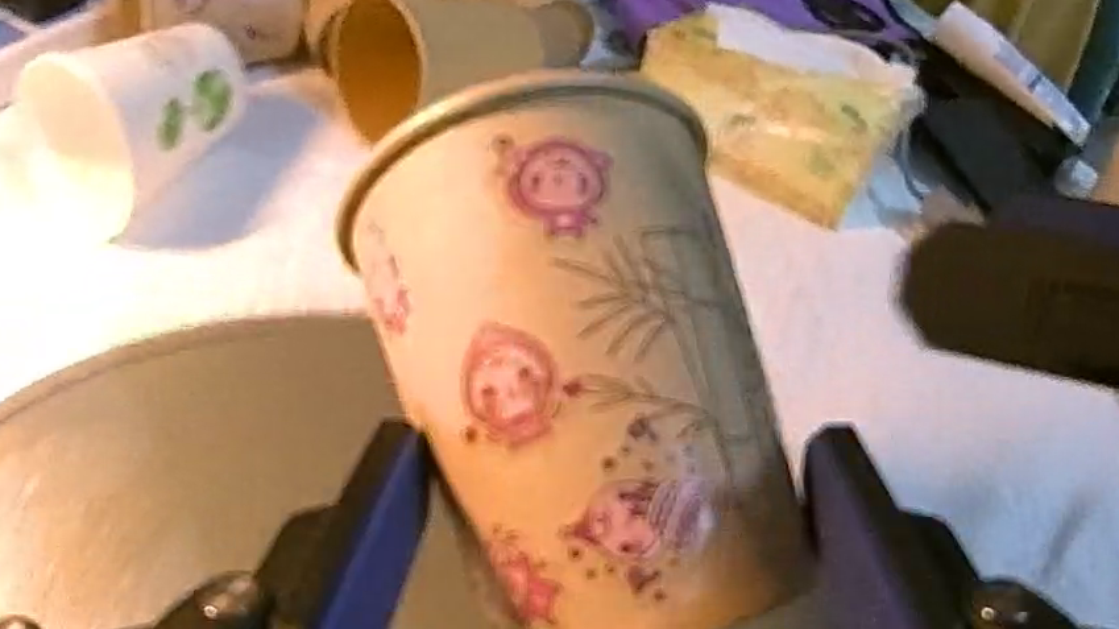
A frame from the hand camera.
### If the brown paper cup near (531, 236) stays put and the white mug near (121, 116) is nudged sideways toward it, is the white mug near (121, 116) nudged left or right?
right

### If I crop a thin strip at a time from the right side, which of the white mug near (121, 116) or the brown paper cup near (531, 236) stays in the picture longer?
the white mug

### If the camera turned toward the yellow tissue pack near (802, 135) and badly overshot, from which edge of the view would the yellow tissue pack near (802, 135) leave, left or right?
left

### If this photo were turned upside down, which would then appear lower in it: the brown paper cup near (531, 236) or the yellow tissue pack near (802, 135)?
the yellow tissue pack

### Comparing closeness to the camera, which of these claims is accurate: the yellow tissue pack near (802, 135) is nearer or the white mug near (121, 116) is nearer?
the white mug is nearer

